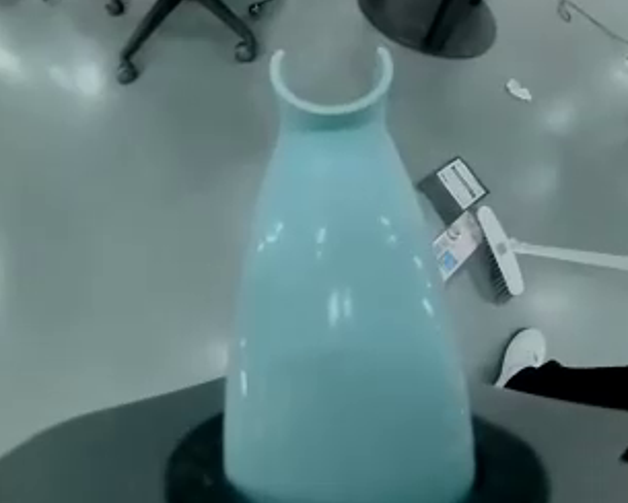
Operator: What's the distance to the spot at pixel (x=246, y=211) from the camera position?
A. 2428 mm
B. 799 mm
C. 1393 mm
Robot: B.
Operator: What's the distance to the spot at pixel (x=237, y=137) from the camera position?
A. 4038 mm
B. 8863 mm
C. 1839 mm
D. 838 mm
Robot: D.
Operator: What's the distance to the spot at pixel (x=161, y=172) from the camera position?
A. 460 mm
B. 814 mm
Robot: B.
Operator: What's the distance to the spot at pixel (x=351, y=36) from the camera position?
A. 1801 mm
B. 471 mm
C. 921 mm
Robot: C.
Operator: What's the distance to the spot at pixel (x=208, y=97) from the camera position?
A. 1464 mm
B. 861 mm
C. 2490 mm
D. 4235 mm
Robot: B.
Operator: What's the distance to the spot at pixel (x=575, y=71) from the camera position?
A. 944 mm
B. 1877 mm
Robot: A.
